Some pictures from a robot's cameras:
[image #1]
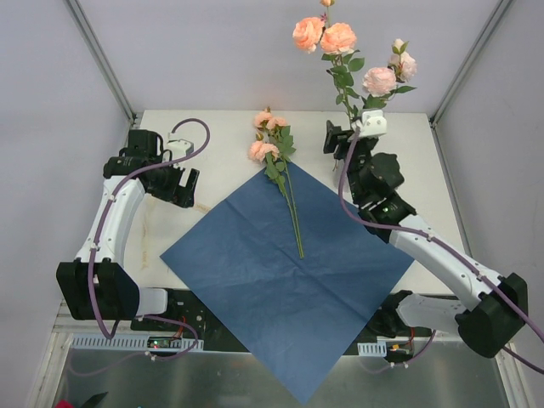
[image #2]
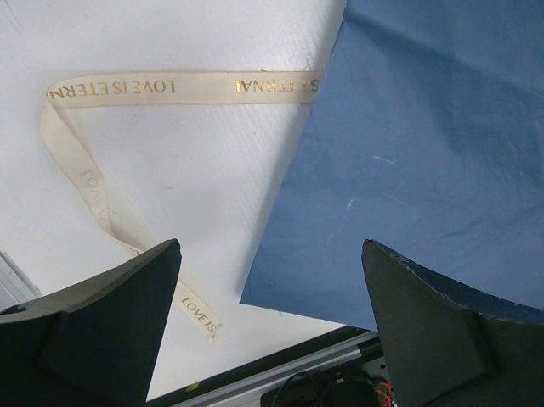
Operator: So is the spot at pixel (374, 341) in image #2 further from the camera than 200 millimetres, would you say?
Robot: yes
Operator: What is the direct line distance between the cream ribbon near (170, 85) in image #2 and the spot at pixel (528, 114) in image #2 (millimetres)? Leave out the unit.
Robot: 306
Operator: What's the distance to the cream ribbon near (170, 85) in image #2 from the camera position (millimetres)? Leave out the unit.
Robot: 264
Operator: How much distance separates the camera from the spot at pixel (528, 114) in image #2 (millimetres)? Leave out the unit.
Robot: 289
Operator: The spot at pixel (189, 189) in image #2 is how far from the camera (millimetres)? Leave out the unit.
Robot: 294
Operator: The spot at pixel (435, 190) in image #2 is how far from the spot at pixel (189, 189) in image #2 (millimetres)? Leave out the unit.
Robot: 224
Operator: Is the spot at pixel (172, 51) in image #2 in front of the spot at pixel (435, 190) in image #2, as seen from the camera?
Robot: yes
